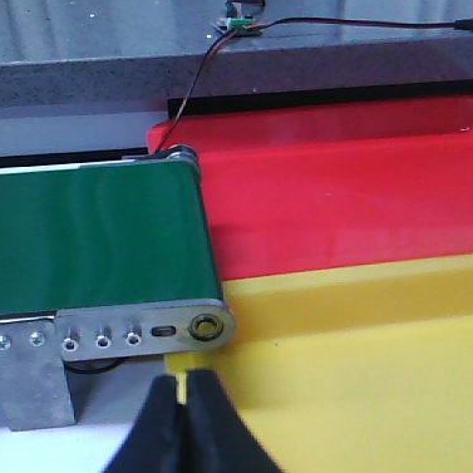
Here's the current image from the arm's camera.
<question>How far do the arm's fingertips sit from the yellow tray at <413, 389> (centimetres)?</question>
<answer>Roughly 23.7 centimetres.</answer>
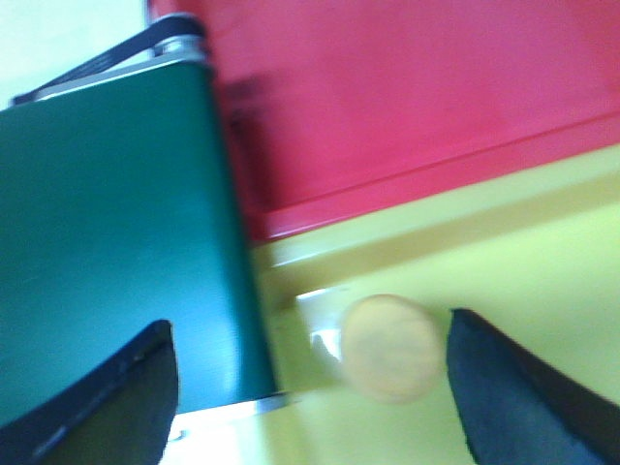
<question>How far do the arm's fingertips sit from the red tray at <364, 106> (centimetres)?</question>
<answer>Roughly 19.3 centimetres.</answer>
